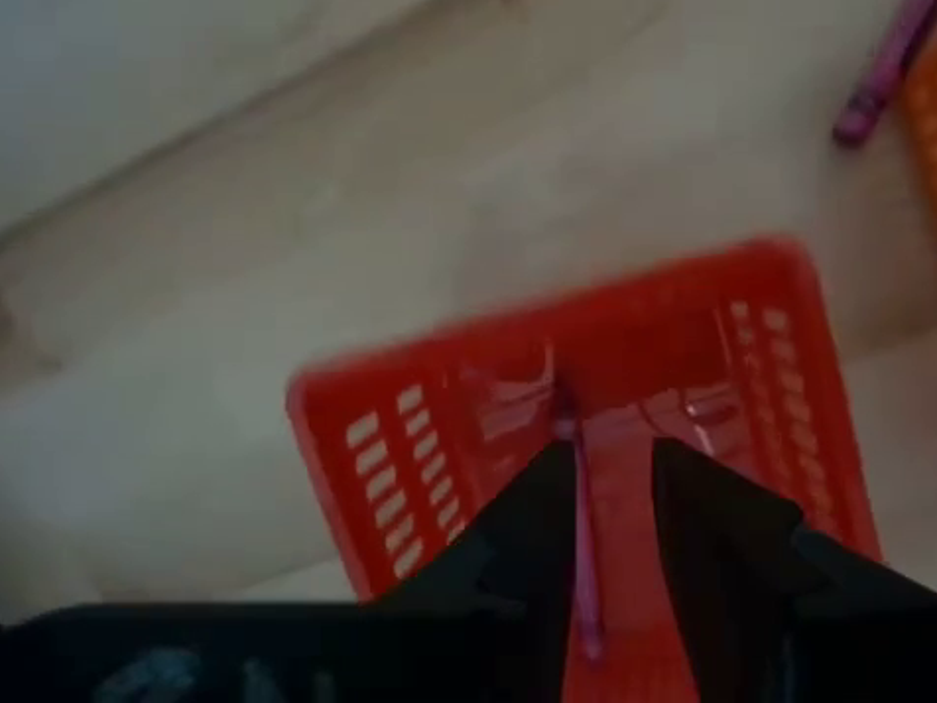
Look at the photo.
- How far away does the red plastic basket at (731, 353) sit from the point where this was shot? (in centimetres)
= 18.2
